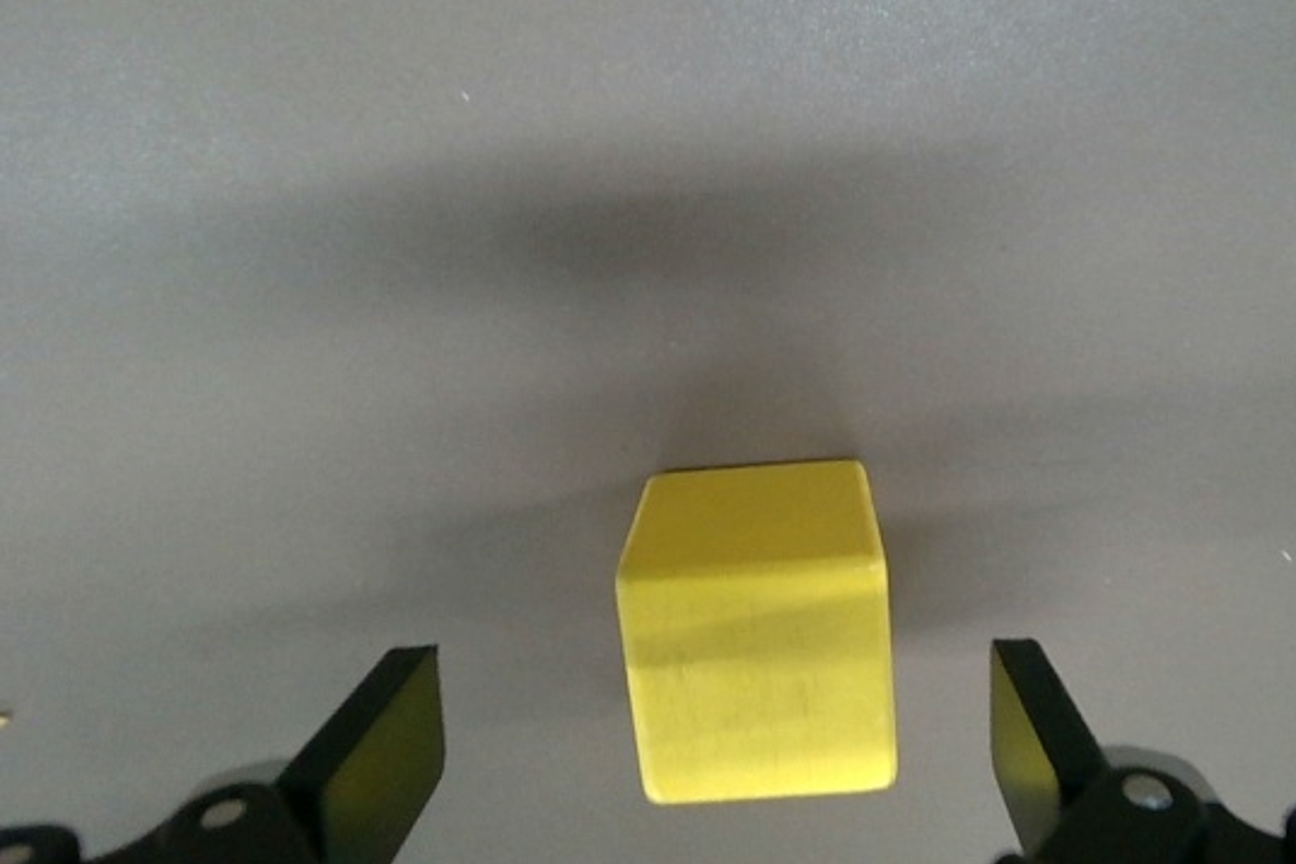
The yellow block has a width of 4.9 cm.
